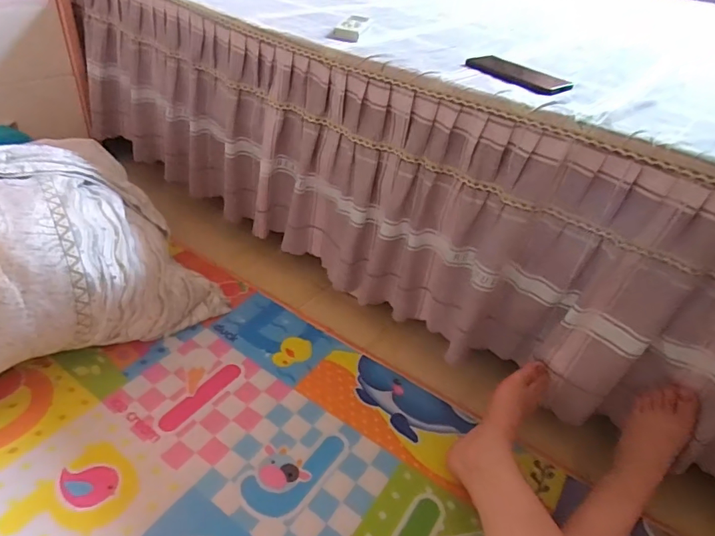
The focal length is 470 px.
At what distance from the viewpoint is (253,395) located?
79.4cm

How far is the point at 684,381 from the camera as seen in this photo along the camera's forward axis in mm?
644

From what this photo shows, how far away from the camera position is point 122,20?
107.0cm

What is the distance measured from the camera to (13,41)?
41.53 inches

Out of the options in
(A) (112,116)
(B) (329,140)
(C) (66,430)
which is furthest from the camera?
(A) (112,116)

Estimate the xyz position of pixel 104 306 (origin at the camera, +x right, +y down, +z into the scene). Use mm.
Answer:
(-377, 58, 704)

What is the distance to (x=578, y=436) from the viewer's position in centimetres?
74.7

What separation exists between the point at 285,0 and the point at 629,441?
3.403 feet

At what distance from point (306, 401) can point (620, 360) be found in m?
0.479

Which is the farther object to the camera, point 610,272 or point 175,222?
point 175,222

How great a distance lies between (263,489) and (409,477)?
0.706 feet

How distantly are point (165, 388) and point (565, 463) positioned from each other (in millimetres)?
653

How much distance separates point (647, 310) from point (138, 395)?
0.765m

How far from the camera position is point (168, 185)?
1155mm

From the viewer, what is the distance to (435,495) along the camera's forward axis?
686 mm

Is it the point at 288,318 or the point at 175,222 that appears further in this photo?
the point at 175,222

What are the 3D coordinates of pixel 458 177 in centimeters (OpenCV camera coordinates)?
(15.5, -13.8, 72.3)

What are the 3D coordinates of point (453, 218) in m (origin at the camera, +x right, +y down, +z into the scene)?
(0.154, -0.080, 0.758)

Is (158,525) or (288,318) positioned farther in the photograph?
(288,318)

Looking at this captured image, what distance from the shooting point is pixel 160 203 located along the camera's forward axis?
3.642ft

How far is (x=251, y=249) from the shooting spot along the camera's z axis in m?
1.089

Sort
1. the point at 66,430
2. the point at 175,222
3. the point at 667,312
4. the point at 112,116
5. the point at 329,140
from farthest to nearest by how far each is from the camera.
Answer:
the point at 112,116, the point at 175,222, the point at 329,140, the point at 66,430, the point at 667,312

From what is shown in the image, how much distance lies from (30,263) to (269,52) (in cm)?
52.2
